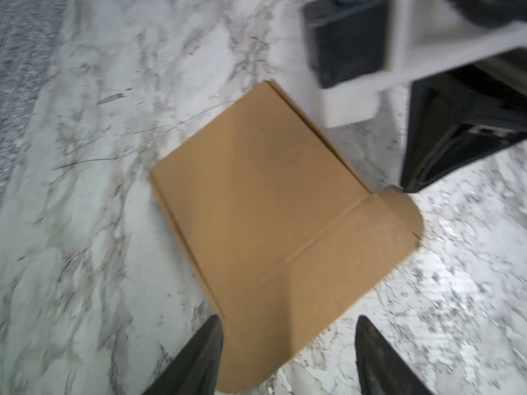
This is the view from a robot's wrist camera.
jaw tips to the cardboard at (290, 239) forward along the gripper's pointing direction: 74 mm
the cardboard sideways correction: 5 mm right
